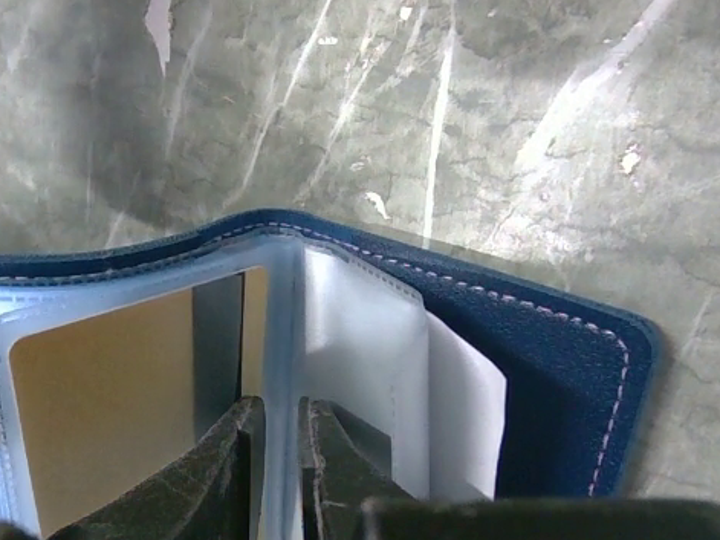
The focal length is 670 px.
Left or right of the claw is the tan card at (106, 406)?
left
Left or right of the claw is the white card at (465, 406)?
right
Left or right of the claw is the card holder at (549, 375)?
right
